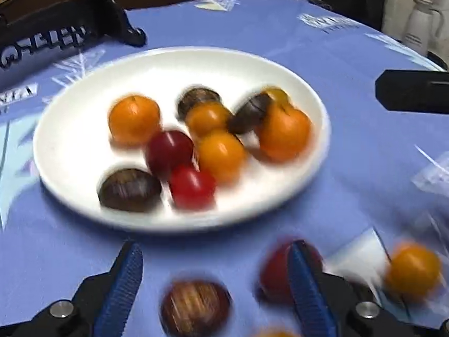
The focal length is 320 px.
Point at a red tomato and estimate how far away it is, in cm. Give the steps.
Pixel: (191, 186)
Endpoints: (169, 187), (215, 187)
Span in pixels = 215 − 169 = 46 px
Physical span ≈ 3.1 cm
Depth = focal length × physical span ÷ span in pixels = 320 × 3.1 ÷ 46 = 21.6 cm
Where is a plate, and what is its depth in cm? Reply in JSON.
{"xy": [76, 156], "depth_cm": 25.6}
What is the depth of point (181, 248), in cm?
20.8
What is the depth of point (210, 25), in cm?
52.3
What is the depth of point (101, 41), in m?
0.491
